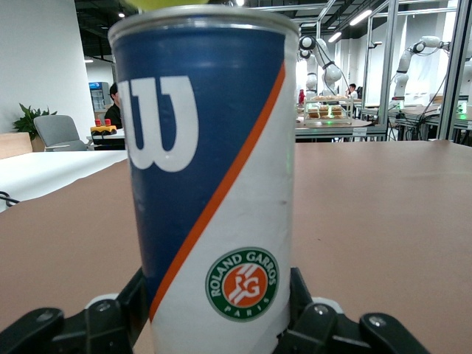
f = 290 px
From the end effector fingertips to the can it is 9.2 centimetres.
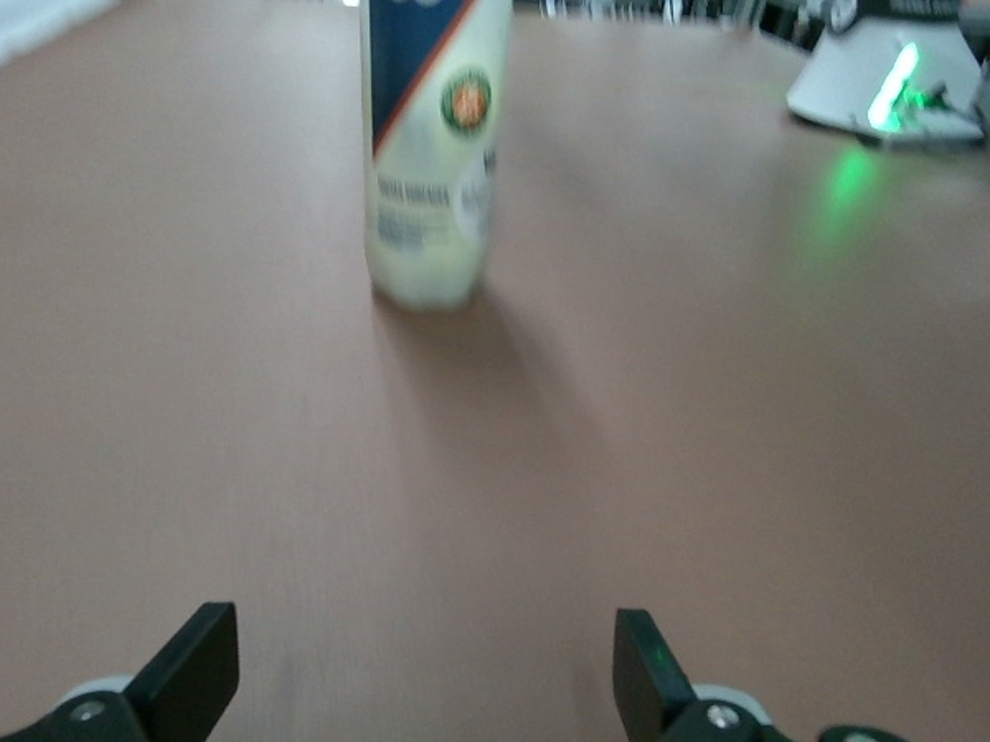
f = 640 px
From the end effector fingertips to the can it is 24.6 centimetres.
